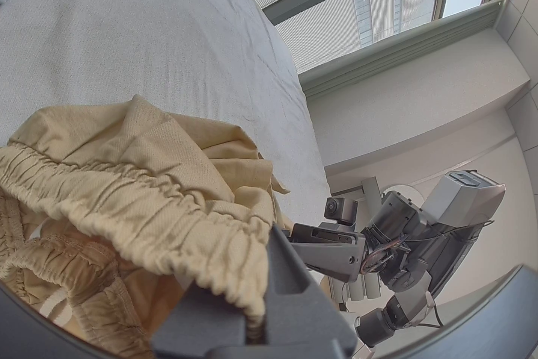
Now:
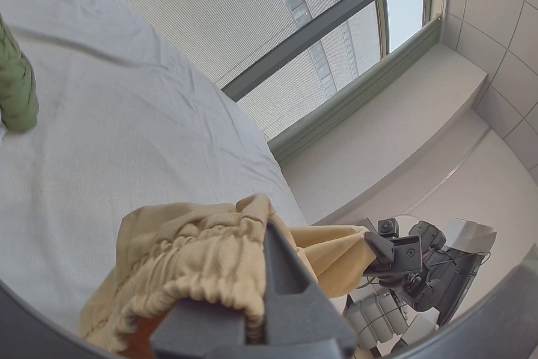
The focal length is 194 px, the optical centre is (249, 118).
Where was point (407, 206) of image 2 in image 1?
[413, 179]
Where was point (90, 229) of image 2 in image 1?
[118, 71]
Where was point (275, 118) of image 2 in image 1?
[309, 53]
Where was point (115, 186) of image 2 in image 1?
[153, 41]
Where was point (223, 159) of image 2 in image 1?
[258, 66]
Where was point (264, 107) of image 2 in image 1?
[300, 38]
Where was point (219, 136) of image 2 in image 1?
[257, 45]
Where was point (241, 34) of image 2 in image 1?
out of view
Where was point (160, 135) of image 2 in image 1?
[204, 17]
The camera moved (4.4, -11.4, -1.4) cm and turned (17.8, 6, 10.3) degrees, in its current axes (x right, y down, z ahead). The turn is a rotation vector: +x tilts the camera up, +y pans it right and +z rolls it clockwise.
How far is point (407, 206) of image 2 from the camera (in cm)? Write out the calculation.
Same point in image 1: (413, 179)
Lens distortion: too large to triangulate
Depth by eye ≈ 187.8 cm
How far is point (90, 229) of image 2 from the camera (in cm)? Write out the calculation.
Same point in image 1: (118, 71)
Lens distortion: too large to triangulate
Depth by eye ≈ 18.9 cm
